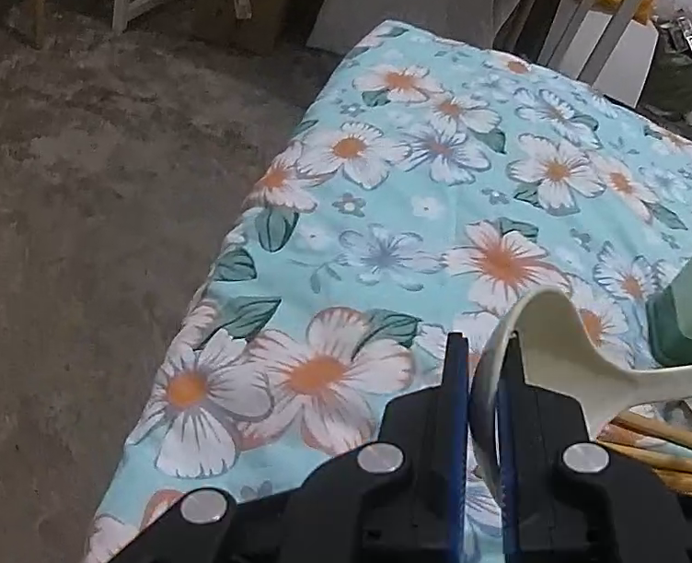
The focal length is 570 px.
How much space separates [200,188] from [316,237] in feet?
2.545

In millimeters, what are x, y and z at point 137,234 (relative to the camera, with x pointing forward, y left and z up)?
(888, 347, 67)

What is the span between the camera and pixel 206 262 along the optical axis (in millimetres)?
892

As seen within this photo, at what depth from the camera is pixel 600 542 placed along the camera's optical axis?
0.207 feet

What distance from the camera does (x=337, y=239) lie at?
0.281 metres

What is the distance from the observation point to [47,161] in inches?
36.60

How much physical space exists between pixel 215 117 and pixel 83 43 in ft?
1.446

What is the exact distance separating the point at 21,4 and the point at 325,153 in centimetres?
143.3

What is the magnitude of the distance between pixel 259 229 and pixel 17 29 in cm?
132.7

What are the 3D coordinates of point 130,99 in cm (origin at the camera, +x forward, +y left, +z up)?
(110.2, 47.6, 36.0)

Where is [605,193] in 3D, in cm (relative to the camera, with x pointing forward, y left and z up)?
(34.5, -17.1, 5.7)

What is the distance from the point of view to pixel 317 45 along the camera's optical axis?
4.637 feet

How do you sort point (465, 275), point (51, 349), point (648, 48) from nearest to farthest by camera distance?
point (465, 275), point (51, 349), point (648, 48)

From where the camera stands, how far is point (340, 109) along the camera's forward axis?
36.7 centimetres

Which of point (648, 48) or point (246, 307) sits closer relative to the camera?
point (246, 307)

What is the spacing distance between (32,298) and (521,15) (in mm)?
1500

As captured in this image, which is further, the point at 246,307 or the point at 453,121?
the point at 453,121

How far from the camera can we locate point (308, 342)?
0.749 feet

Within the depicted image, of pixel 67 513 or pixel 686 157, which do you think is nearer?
pixel 686 157

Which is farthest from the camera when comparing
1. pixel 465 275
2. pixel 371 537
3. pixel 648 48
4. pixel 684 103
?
pixel 684 103

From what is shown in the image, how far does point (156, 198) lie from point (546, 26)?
4.378 feet

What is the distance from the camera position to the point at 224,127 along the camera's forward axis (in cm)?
112.4

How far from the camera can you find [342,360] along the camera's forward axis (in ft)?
0.723
